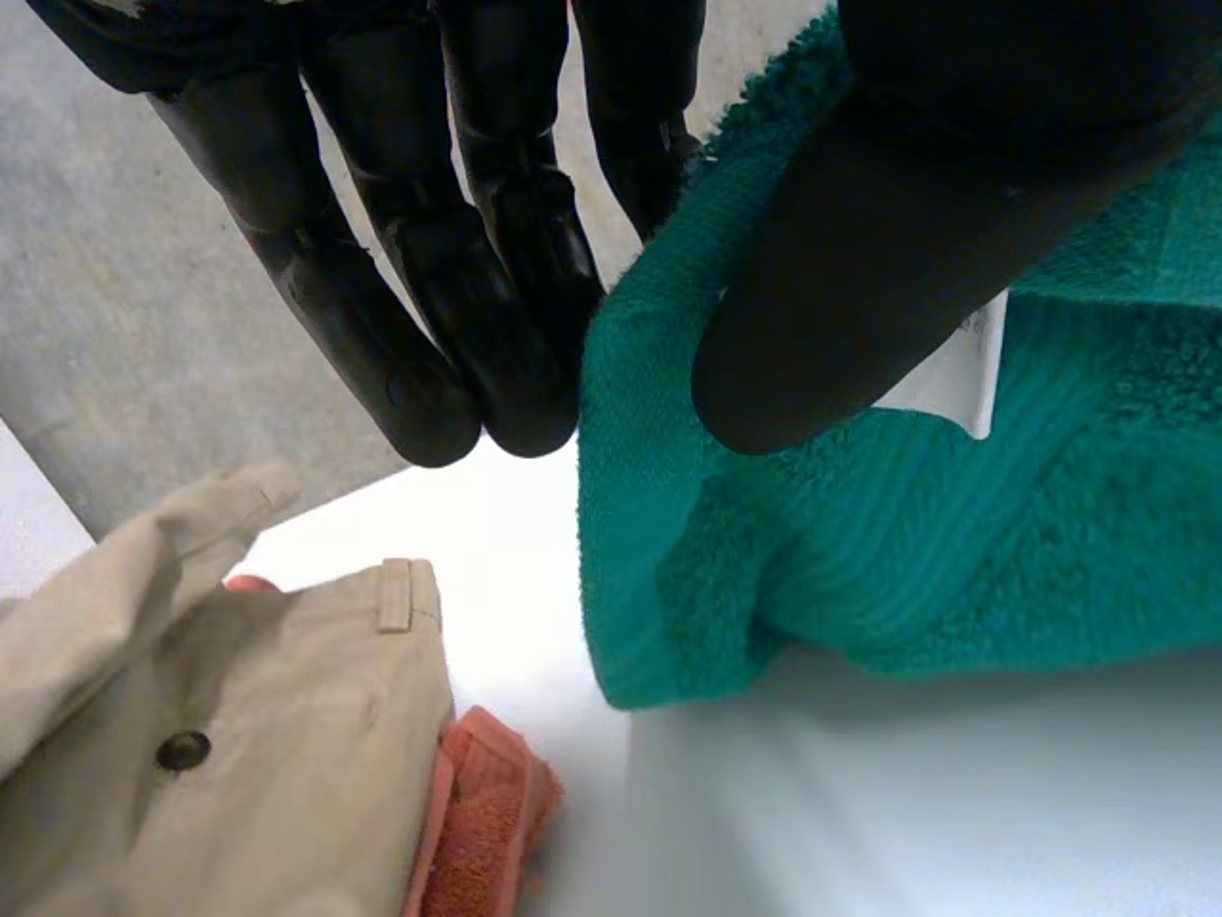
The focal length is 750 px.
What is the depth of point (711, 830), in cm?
22.2
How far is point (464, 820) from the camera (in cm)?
22.9
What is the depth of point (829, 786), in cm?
22.1
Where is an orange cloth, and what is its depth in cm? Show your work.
Location: (487, 812)
Opposite edges: (431, 809), (543, 833)
Size in pixels = √((543 - 431)² + (833 - 809)²) = 115 px
Real size ≈ 3.5 cm
Depth = focal length × real size / size in pixels = 750 × 3.5 / 115 = 22.8 cm
